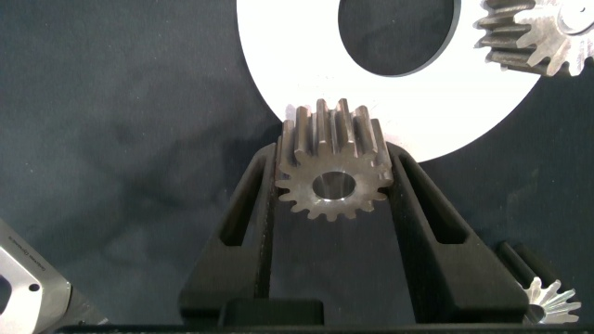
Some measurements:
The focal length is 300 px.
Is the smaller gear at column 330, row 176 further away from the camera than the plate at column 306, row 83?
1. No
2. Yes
1

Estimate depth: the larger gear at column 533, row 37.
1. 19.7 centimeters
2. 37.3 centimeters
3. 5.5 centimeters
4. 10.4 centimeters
4

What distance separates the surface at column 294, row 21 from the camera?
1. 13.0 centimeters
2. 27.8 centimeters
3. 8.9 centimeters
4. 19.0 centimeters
1

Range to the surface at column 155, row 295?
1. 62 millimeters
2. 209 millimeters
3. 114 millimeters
2

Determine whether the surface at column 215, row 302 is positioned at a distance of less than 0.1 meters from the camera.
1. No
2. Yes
2

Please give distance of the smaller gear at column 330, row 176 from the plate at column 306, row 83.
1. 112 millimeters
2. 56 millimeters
2

